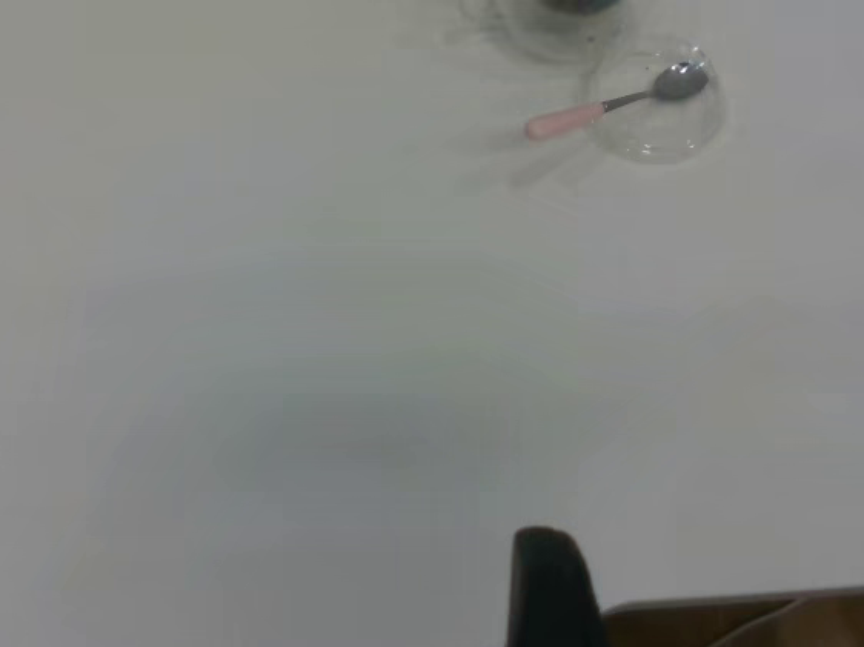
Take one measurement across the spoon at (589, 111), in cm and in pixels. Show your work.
Physical size ~ 12.0 cm
Endpoints: (527, 132), (705, 73)
Apparent size = sqrt((705 - 527)**2 + (132 - 73)**2) = 188 px
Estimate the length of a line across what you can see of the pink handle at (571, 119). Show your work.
Physical size ~ 4.9 cm
Endpoints: (526, 131), (603, 112)
Apparent size = sqrt((603 - 526)**2 + (131 - 112)**2) = 79 px
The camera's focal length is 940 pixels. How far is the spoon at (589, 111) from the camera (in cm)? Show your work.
Distance = focal length * physical size / apparent size = 940 * 12.0 / 188 = 60.0 cm
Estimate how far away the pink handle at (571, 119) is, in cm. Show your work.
Distance = focal length * physical size / apparent size = 940 * 4.9 / 79 = 58.3 cm
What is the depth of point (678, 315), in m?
0.525
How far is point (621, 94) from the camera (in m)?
0.591
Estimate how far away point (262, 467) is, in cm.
49.1
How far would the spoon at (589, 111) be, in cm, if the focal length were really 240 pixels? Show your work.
Distance = focal length * physical size / apparent size = 240 * 12.0 / 188 = 15.3 cm
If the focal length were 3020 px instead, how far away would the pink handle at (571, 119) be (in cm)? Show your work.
Distance = focal length * physical size / apparent size = 3020 * 4.9 / 79 = 187.3 cm
